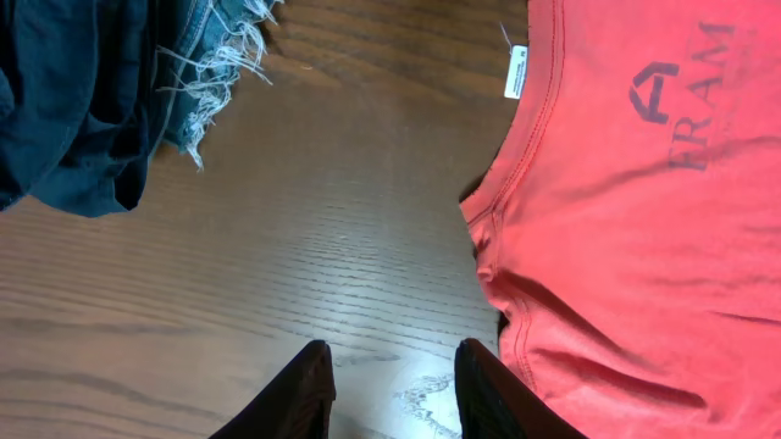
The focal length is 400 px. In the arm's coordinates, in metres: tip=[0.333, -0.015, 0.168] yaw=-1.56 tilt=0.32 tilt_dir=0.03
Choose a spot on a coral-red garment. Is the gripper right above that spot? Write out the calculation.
Coral-red garment: at (622, 209)
Spot straight below the gripper: (394, 233)
Error right in the image ≈ 0.154 m
Error up in the image ≈ 0.018 m
Image right, in the arm's axes = (cos(yaw), sin(yaw)) = (cos(-1.56), sin(-1.56)) = (0.011, -1.000)
Image up, in the arm's axes = (-sin(yaw), cos(yaw)) = (1.000, 0.011)
Move = error right × image right + error up × image up = 0.154 × (0.011, -1.000) + 0.018 × (1.000, 0.011) = (0.020, -0.154) m
New position = tip + move = (0.333, -0.015) + (0.020, -0.154) = (0.353, -0.169) m
Length of the move = √(0.020² + (-0.154)²) = 0.155 m
Lined up (within 0.02 m)? 0.155 ≥ 0.02, so no
